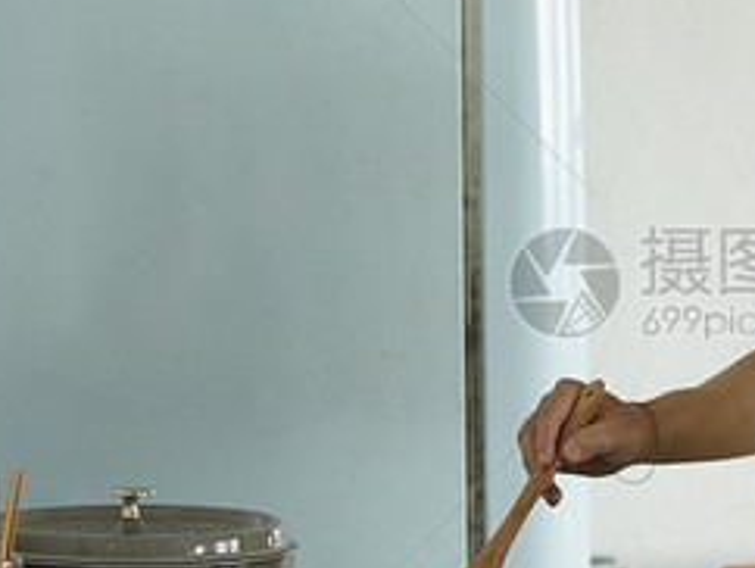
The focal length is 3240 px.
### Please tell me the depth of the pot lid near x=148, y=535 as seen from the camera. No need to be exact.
Close to 257cm.

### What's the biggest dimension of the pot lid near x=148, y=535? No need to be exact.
About 22cm.

